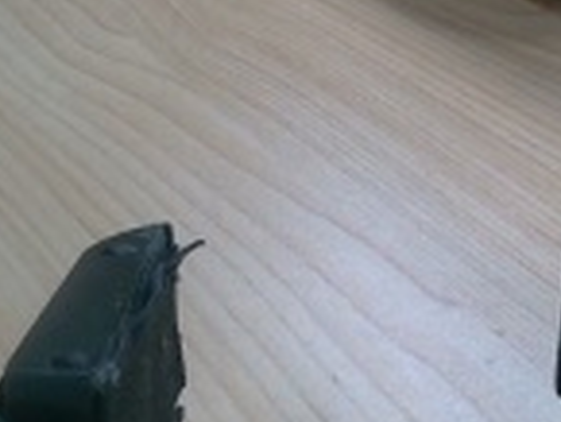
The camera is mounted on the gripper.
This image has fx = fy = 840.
Q1. quick q: the surface at column 214, row 346 farther from cam than the surface at column 168, row 121? (Y/N)
A1. N

Q2. Please identify which of the surface at column 257, row 261 and the surface at column 98, row 106 is nearest the camera.
A2. the surface at column 257, row 261

Q3. In this picture, how far from the camera is the surface at column 547, row 176? A rough figure will do.
A3. roughly 0.22 meters

Q4. Find the distance between the surface at column 326, row 311 and the camera. A rough figure will do.
A4. roughly 0.22 meters

